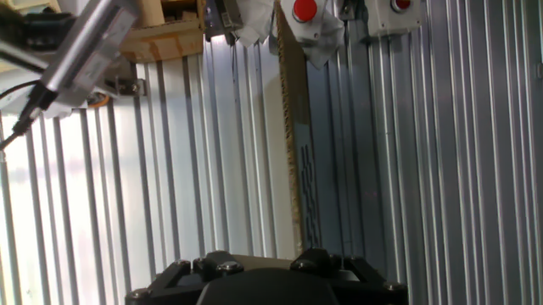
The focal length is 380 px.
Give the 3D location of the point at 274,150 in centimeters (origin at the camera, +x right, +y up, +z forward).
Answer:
(0.1, -0.2, 65.2)

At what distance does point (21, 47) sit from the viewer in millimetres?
267

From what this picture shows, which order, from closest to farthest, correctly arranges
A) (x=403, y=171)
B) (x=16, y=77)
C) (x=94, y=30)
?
(x=94, y=30) → (x=16, y=77) → (x=403, y=171)

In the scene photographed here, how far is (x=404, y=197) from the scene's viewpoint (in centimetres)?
69.7

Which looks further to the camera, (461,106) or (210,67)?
(461,106)

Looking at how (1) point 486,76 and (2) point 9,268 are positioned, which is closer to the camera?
(2) point 9,268

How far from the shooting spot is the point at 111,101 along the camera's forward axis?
0.603 meters

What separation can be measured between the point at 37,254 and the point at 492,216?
787mm

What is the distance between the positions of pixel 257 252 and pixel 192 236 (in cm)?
11.2

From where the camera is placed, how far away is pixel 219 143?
63.5cm

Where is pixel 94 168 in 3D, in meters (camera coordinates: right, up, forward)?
(-0.280, -0.030, 0.600)

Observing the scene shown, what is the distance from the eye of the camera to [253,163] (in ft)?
2.118

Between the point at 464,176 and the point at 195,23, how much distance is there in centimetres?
55.7

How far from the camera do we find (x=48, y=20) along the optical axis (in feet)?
0.876

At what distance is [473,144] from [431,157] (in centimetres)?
8.7

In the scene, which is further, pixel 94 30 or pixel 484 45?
pixel 484 45

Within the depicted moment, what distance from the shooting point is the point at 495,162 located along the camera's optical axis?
728mm

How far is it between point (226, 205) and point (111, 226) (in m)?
0.183

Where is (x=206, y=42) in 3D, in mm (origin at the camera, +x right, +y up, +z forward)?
(-111, 175, 630)

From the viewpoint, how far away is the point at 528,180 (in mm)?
741

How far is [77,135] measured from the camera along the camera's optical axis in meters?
0.595

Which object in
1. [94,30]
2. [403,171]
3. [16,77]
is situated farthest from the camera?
[403,171]

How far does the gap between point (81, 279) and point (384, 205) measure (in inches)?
20.33
